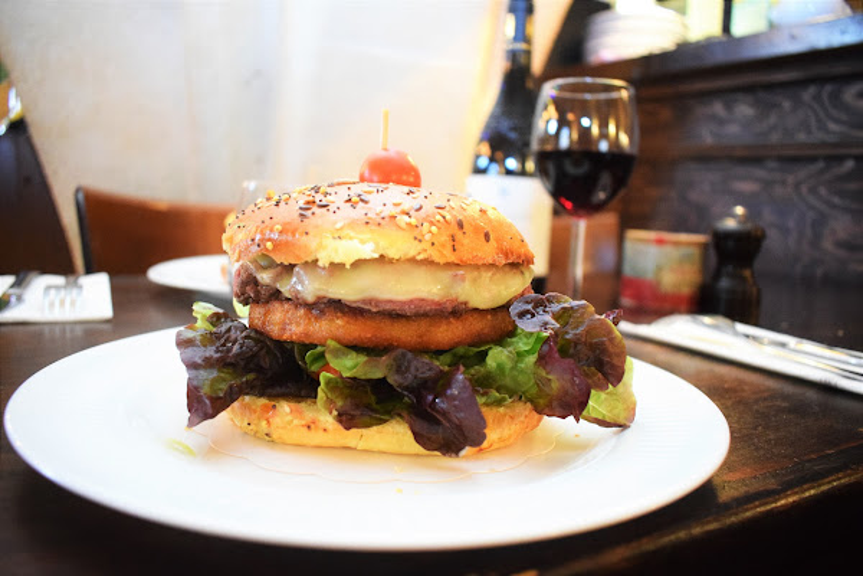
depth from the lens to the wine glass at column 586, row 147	614 mm.
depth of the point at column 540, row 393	363 mm.
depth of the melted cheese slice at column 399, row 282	361 mm.
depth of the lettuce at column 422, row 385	350 mm.
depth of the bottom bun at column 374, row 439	355 mm.
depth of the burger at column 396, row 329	367 mm.
